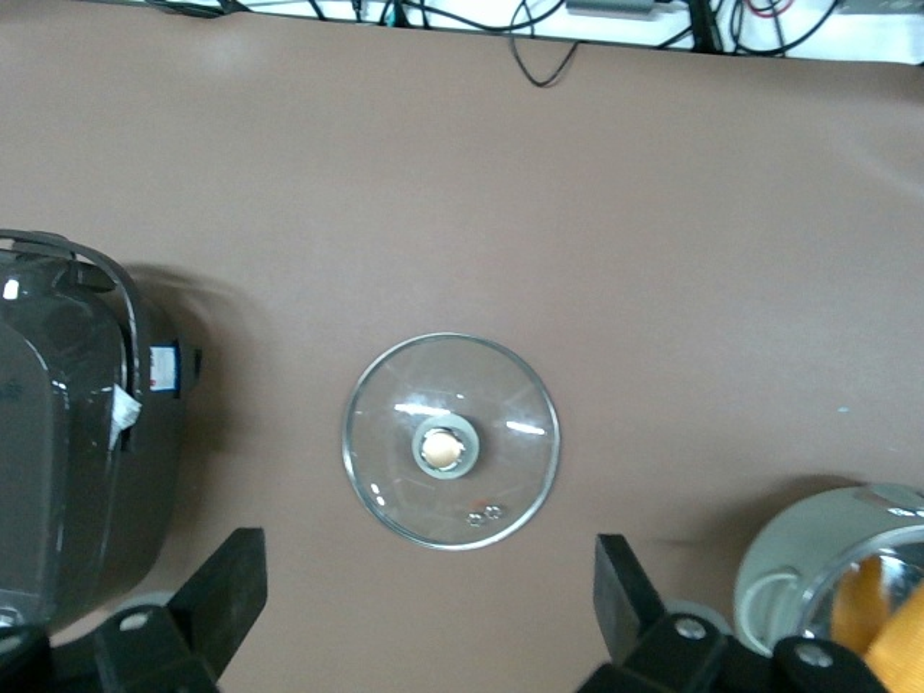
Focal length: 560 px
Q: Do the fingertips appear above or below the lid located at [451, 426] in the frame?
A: below
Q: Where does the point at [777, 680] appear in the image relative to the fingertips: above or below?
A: below
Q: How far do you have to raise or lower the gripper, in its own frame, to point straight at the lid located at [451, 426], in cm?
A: 5.4 cm down
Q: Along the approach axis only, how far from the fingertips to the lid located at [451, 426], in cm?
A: 42.7 cm
